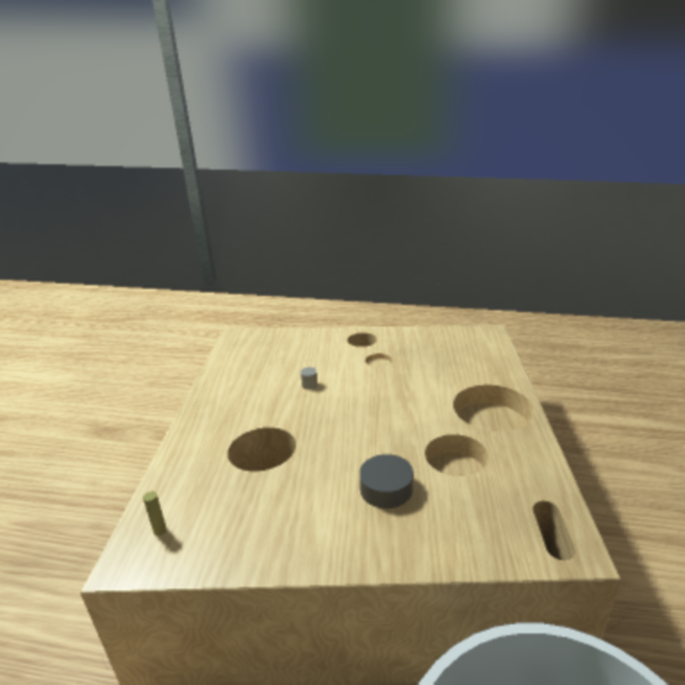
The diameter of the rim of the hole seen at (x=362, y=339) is 2.1 centimetres.
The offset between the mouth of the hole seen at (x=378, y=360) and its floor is 0.4 centimetres.
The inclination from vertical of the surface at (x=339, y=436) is 90°.
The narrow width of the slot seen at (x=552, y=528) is 1.2 centimetres.
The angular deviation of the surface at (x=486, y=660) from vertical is 8°.
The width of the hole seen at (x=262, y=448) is 3.4 centimetres.
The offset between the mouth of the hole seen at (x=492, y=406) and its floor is 1.4 centimetres.
